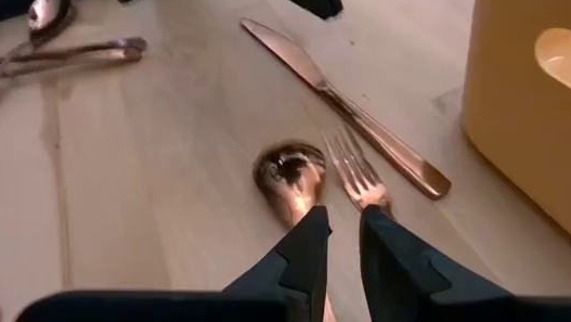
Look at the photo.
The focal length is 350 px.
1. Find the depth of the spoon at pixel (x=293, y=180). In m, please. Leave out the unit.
0.203
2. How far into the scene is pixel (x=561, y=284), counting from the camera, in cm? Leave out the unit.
15.2
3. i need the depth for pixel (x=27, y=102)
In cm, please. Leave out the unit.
28.4
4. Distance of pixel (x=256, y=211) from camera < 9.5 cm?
no
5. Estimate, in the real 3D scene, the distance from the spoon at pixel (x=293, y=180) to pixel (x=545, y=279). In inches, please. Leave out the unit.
5.3
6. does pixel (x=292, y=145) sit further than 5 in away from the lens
yes
